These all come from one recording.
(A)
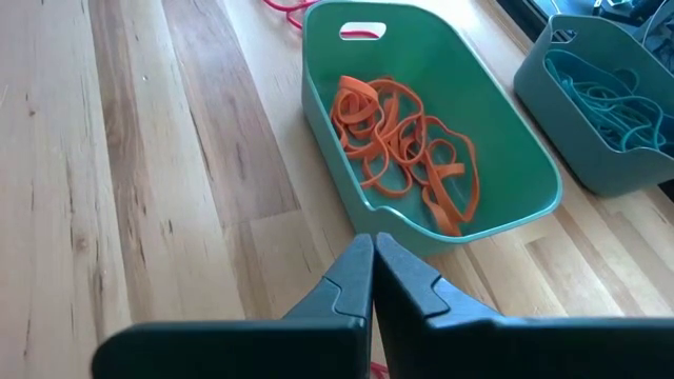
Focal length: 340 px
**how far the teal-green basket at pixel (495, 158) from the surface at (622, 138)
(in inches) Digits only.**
5.4

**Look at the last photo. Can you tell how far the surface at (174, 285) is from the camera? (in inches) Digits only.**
6.0

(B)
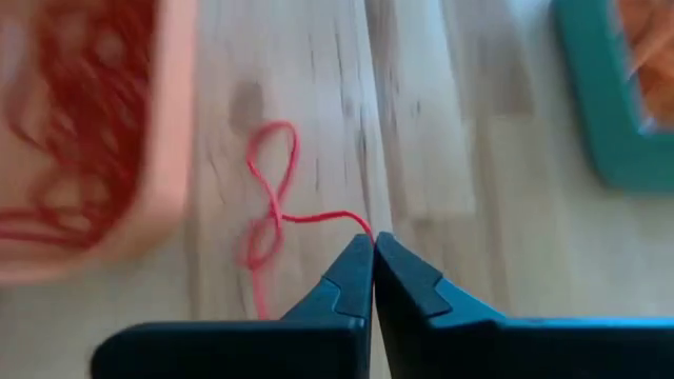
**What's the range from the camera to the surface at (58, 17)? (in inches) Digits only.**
6.3

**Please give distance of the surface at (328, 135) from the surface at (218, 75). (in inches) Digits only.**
2.4

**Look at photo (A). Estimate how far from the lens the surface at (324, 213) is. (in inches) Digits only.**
7.6

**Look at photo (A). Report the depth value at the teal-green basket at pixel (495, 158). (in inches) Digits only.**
8.0

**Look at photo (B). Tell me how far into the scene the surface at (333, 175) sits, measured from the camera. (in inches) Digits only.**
6.5

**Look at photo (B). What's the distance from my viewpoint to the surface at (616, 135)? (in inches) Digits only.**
6.3

